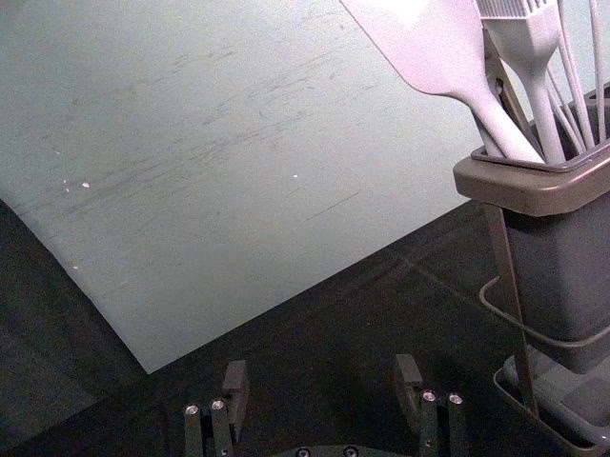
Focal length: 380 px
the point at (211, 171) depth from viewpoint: 64.9 centimeters
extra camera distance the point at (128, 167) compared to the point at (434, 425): 47.7 centimeters
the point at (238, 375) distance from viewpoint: 16.2 centimeters
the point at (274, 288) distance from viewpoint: 74.9 centimeters
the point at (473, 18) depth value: 14.3 centimeters
